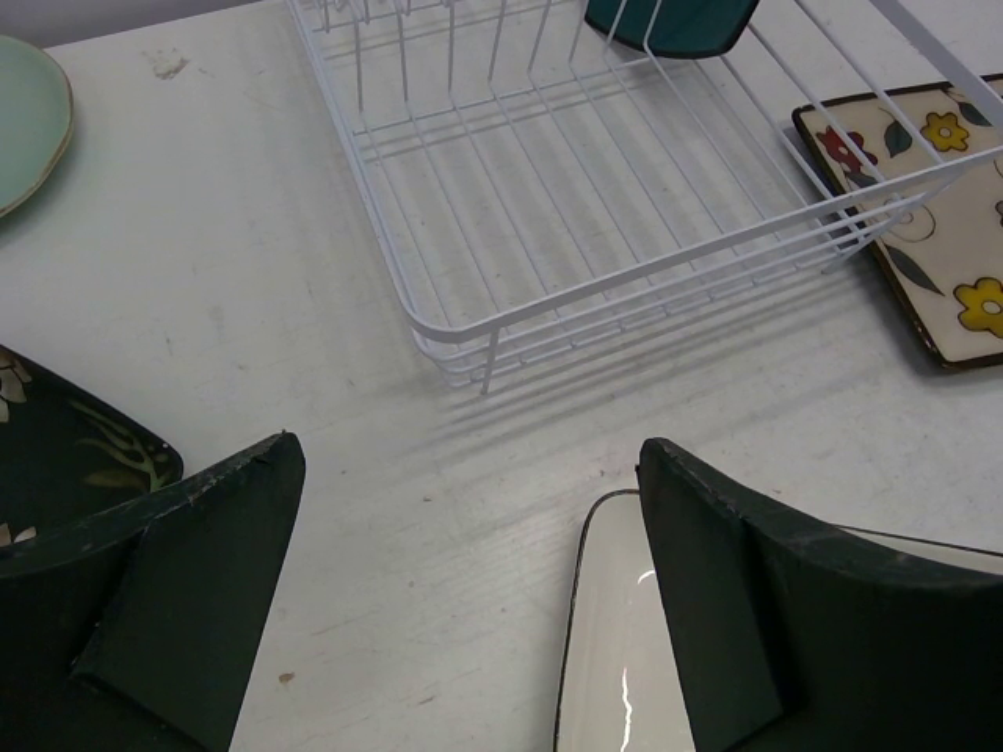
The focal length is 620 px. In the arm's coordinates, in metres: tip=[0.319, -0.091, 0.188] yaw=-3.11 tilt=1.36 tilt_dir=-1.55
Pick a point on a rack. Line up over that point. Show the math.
Rack: at (572, 188)
Where the gripper would land: (468, 576)
Error right in the image ≈ 0.066 m
Error up in the image ≈ 0.252 m
Image right, in the arm's axes = (cos(yaw), sin(yaw)) = (cos(-3.11), sin(-3.11)) = (-1.000, -0.032)
Image up, in the arm's axes = (-sin(yaw), cos(yaw)) = (0.032, -1.000)
Move = error right × image right + error up × image up = 0.066 × (-1.000, -0.032) + 0.252 × (0.032, -1.000) = (-0.058, -0.254) m
Goal = tip + move = (0.319, -0.091) + (-0.058, -0.254) = (0.261, -0.345) m
Distance to move = √((-0.058)² + (-0.254)²) = 0.261 m
Lined up before moving (within 0.02 m)? 0.261 ≥ 0.02, so no
